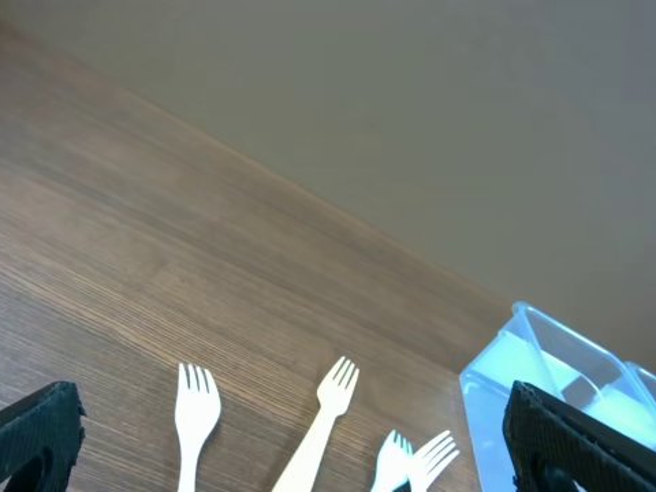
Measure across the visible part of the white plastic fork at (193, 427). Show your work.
Physical size ≈ 2.2 cm
Edge pixels: (176, 427), (213, 427)
Size in the image = 213 - 176 = 37 px
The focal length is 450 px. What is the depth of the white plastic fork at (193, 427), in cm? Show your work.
Depth = focal length × physical size / size in the image = 450 × 2.2 / 37 = 26.8 cm
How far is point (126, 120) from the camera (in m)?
0.530
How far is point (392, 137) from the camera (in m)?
0.564
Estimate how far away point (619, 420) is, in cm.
41.0
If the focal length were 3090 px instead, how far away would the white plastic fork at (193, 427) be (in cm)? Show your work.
Depth = focal length × physical size / size in the image = 3090 × 2.2 / 37 = 183.7 cm
